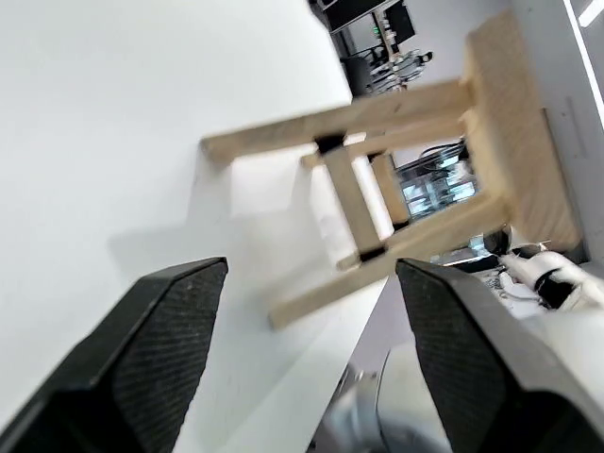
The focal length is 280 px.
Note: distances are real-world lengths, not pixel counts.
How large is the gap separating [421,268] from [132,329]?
2.83 inches

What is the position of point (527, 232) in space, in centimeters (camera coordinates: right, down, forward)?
(14.6, -0.9, 19.1)

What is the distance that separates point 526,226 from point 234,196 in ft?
0.734

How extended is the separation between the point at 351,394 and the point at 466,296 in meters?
0.350

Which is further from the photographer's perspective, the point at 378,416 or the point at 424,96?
the point at 378,416

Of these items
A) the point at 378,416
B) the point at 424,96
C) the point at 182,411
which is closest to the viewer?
the point at 182,411

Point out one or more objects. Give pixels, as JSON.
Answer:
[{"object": "legs", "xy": [351, 193]}]

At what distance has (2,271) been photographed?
117 millimetres

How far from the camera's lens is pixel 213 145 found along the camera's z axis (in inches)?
9.58

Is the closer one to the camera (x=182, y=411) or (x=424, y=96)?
(x=182, y=411)

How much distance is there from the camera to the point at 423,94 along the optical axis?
19.8 cm

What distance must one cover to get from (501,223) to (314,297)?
14.7 centimetres

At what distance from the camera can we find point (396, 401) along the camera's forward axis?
334mm

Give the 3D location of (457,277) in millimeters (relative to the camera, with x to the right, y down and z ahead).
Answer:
(37, 8, 70)

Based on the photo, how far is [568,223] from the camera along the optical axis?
18.3 cm

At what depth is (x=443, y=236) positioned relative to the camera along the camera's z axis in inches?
8.24

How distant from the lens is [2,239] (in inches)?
4.69

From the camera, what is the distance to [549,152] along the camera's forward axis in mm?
179
